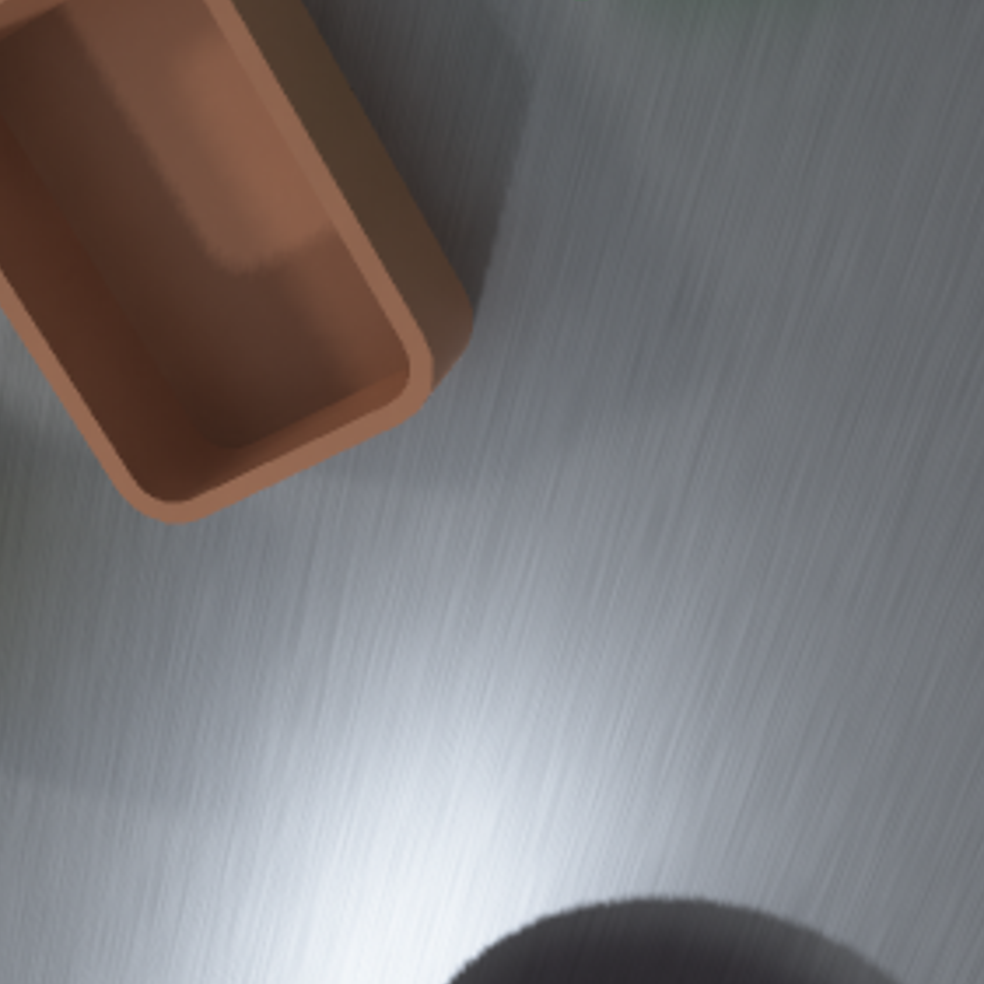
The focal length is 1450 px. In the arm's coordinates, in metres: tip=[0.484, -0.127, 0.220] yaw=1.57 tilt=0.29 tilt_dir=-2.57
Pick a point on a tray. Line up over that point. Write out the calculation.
Tray: at (176, 204)
Spot straight below the gripper: (737, 137)
Gap right in the image ~ -0.134 m
Gap up in the image ~ -0.015 m
Image right, in the arm's axes = (cos(yaw), sin(yaw)) = (cos(1.57), sin(1.57)) = (0.001, 1.000)
Image up, in the arm's axes = (-sin(yaw), cos(yaw)) = (-1.000, 0.001)
Move = gap right * image right + gap up * image up = -0.134 * (0.001, 1.000) + (-0.015) * (-1.000, 0.001) = (0.015, -0.134) m
Target = tip + move = (0.484, -0.127) + (0.015, -0.134) = (0.499, -0.261) m
Distance to move = sqrt(0.015**2 + (-0.134)**2) = 0.135 m
Lined up before moving (within 0.02 m)? 0.135 >= 0.02, so no
